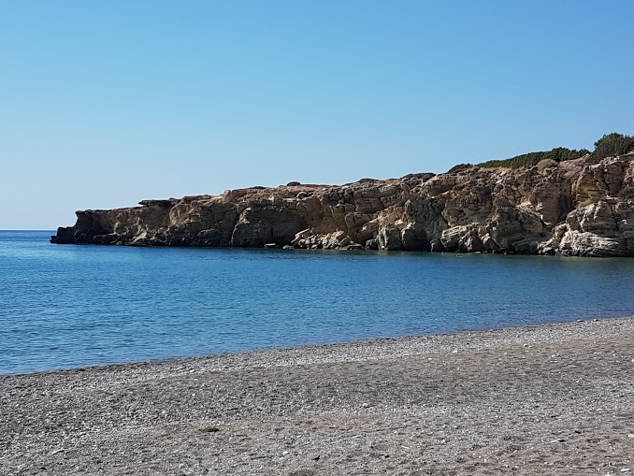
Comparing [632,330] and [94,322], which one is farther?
[94,322]

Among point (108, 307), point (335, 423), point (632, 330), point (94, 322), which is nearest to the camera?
point (335, 423)

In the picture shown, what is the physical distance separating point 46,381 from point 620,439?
1275cm

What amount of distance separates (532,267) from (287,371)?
51751mm

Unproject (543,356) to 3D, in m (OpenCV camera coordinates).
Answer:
(5.16, 2.71, 20.49)

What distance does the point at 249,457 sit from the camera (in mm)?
11323

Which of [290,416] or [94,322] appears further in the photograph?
[94,322]

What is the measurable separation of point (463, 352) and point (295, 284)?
3424 cm

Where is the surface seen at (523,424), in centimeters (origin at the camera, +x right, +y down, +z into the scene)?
(293, 266, 1282)

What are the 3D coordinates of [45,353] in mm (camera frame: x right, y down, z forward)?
(-8219, 3473, 26483)

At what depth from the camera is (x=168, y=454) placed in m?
11.7

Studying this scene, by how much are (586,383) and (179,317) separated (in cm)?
2225

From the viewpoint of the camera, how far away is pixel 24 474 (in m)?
10.9

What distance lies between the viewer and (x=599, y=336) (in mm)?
24665

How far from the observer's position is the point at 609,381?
16872 millimetres

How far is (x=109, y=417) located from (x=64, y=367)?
30.8 ft

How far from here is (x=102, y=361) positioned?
24888 mm

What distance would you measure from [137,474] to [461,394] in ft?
23.8

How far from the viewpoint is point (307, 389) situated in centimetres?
1709

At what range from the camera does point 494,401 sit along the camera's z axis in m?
15.1

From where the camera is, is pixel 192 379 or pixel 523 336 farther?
pixel 523 336

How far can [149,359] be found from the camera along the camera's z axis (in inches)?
983

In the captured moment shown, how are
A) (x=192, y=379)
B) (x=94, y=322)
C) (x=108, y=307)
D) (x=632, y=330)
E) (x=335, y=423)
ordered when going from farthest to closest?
(x=108, y=307), (x=94, y=322), (x=632, y=330), (x=192, y=379), (x=335, y=423)
